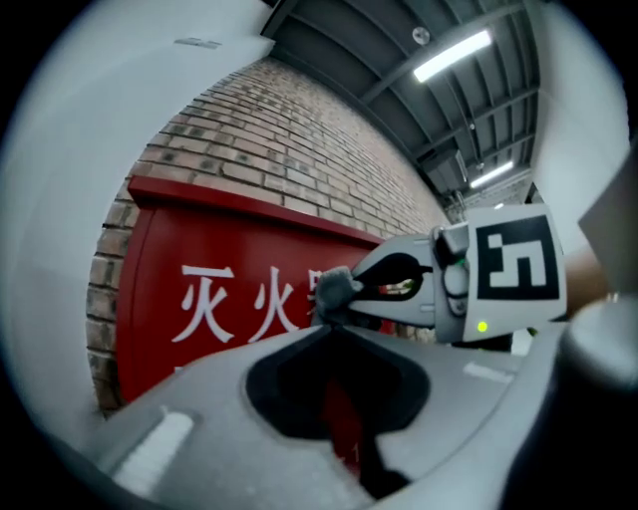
> Next: the surface at (230, 185) or the surface at (384, 329), which is closer to the camera?
surface at (384, 329)
> Could you work out the distance between the surface at (351, 157) and the surface at (243, 316), in meters?
0.919
> What is the depth value of the surface at (351, 157), in meters?
0.773
> I'm checking: the surface at (254, 295) further than 0.057 m from the camera? Return a boolean.
True
> Check which of the surface at (419, 157) and the surface at (263, 164) is farther from the camera.
surface at (419, 157)
> Any idea how far the surface at (384, 329) is from the surface at (263, 164), in meters?
0.519
> Guess how far the surface at (243, 316) is from the lens. Use meters.
0.111
